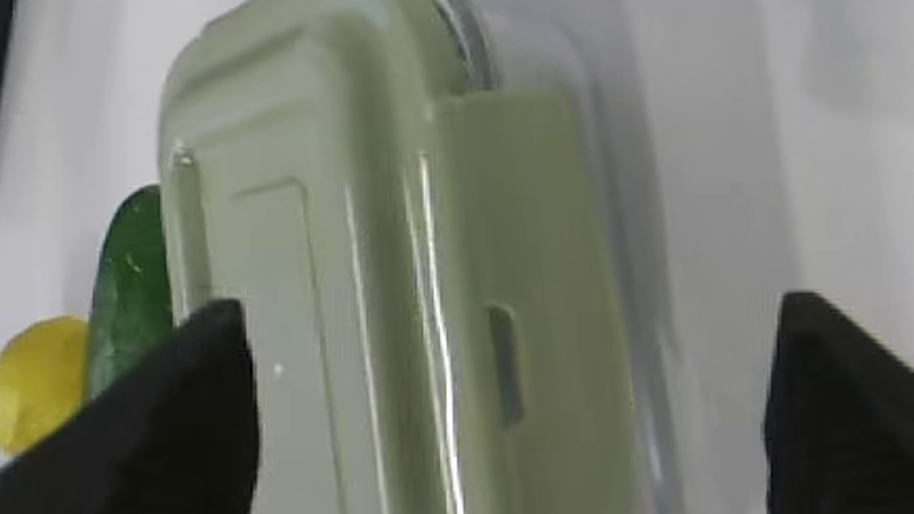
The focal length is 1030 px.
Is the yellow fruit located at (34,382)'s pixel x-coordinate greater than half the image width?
no
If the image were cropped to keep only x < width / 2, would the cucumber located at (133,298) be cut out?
no
